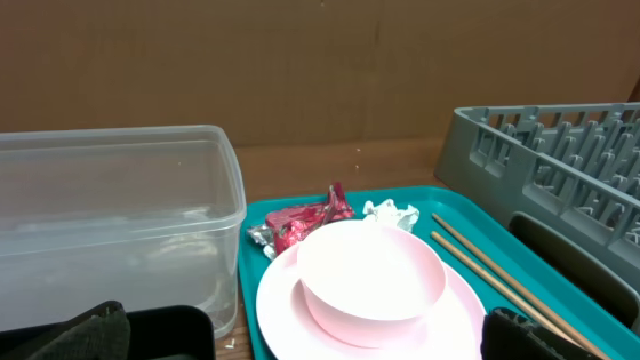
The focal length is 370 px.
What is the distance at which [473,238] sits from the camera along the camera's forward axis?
0.436 m

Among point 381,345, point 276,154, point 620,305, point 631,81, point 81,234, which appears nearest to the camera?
point 81,234

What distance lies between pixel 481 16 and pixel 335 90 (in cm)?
28.1

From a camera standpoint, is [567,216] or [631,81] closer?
[567,216]

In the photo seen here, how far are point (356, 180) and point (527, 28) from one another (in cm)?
44.0

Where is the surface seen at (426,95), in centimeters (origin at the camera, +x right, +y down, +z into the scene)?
(19.3, -15.3, 68.3)

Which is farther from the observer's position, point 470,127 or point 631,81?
point 631,81

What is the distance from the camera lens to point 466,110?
0.553 meters

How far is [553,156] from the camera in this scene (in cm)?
57.9

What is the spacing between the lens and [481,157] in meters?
0.499

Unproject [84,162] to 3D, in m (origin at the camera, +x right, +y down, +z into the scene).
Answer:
(-0.237, -0.017, 0.364)

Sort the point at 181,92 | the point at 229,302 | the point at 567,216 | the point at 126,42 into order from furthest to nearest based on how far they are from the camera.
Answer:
1. the point at 181,92
2. the point at 126,42
3. the point at 567,216
4. the point at 229,302

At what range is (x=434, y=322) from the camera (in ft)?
0.978

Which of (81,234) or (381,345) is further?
(381,345)

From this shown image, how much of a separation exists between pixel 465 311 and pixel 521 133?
40.7 centimetres

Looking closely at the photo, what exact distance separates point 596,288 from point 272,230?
0.322 m

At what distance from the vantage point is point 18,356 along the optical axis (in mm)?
61

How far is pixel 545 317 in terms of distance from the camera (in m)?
0.332

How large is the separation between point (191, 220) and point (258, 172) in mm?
161

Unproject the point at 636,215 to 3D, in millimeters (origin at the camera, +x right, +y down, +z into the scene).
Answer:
(279, 32, 334)

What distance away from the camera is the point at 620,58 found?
2.571 feet

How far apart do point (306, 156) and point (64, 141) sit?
346mm

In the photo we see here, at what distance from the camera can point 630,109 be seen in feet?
2.193
